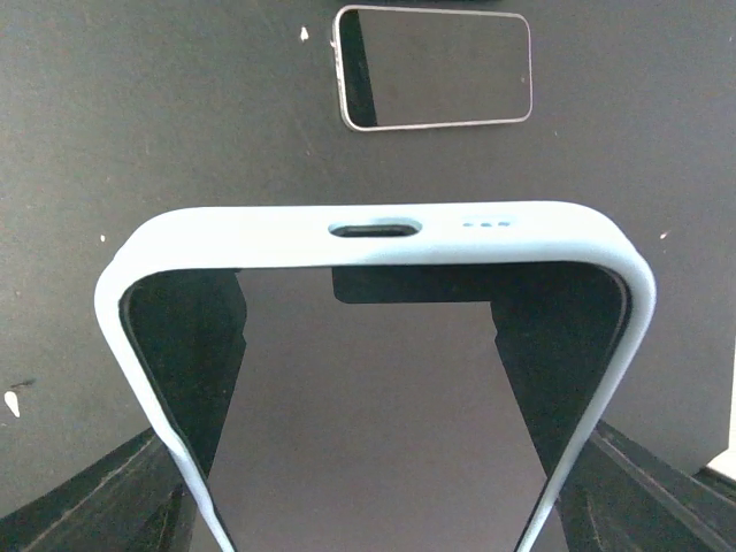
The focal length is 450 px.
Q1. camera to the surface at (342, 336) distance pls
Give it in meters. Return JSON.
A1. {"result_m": 0.301}

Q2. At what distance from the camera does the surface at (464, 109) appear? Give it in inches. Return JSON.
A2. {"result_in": 12.3}

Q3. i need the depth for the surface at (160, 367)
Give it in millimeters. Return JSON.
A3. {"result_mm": 69}

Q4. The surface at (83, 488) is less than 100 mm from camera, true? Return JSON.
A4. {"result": true}

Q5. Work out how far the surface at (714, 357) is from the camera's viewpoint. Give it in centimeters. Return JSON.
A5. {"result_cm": 50.8}

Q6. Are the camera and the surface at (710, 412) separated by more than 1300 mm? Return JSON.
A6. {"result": false}

